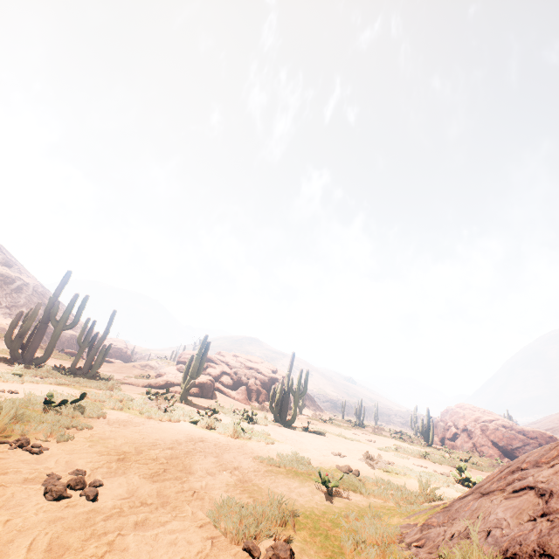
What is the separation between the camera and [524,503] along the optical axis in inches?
104

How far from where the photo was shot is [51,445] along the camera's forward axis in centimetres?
417

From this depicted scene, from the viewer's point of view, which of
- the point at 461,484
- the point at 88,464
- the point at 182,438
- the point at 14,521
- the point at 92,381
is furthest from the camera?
the point at 92,381

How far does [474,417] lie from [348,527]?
3425 cm

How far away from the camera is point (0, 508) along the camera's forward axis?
7.86ft

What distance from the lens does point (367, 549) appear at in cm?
284

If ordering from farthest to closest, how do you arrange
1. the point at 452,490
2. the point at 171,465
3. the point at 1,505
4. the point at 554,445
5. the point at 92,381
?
the point at 92,381, the point at 452,490, the point at 171,465, the point at 554,445, the point at 1,505

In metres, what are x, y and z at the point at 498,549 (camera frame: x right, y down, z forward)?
(1.76, 2.17, 2.25)

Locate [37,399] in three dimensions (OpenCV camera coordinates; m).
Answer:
(-5.61, 2.79, 6.49)

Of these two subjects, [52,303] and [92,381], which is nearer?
[92,381]

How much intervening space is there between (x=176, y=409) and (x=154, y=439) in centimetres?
492

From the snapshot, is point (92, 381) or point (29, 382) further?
point (92, 381)

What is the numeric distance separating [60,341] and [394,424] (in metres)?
69.5

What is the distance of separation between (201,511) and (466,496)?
3227mm

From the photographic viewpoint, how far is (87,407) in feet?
22.5

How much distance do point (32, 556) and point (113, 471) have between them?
198 cm

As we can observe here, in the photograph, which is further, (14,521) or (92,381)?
(92,381)

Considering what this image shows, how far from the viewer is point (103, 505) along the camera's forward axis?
279cm

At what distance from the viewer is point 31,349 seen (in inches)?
603

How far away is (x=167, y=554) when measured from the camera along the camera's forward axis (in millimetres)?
2264

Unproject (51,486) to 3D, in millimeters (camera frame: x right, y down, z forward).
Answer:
(-2254, 2038, 2758)

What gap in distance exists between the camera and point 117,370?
971 inches

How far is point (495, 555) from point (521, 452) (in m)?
32.6
